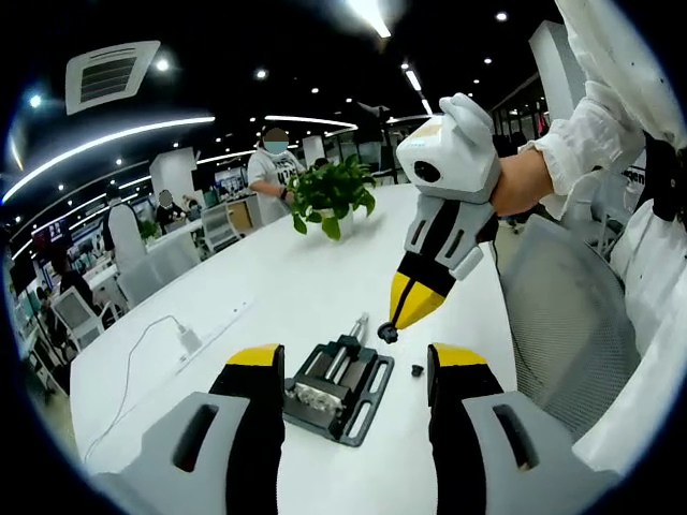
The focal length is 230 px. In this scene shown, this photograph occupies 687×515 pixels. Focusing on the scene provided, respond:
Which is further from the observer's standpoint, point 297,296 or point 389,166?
point 389,166

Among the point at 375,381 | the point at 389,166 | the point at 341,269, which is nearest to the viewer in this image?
the point at 375,381

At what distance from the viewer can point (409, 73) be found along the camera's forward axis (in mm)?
3532

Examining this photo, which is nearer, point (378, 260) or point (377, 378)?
point (377, 378)

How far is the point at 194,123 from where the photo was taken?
11.824 feet

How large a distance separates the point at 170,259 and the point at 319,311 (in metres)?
0.944

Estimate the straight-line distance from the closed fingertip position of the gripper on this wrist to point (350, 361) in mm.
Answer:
212

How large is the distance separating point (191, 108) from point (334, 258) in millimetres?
4620

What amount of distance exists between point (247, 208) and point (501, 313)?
16.994 ft

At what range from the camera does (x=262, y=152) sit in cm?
150.9

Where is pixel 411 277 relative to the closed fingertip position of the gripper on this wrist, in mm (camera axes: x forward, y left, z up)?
(78, -49, 35)

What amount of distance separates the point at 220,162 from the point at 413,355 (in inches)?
267.94

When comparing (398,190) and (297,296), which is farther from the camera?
(398,190)

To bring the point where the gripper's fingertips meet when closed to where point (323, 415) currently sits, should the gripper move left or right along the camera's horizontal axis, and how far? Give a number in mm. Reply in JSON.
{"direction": "left", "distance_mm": 35}

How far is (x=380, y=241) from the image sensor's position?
0.767 m

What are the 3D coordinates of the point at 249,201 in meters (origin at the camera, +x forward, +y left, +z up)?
(4.636, 2.284, 1.117)

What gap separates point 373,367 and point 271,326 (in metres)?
0.249

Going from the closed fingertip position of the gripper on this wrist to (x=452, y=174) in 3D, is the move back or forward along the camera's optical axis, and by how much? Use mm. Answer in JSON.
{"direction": "forward", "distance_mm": 33}

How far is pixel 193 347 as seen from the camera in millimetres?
375

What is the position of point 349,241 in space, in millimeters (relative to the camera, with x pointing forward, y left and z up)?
(825, 8, 33)

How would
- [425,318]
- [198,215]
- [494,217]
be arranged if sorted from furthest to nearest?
[198,215] → [425,318] → [494,217]

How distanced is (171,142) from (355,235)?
19.847 ft

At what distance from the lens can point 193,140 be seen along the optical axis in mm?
4357

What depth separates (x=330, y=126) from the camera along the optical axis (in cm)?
549.7

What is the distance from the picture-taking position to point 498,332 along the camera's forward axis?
301 millimetres

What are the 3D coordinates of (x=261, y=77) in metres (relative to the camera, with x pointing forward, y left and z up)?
(2.894, 1.589, 3.055)

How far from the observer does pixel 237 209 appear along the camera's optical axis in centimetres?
453.2
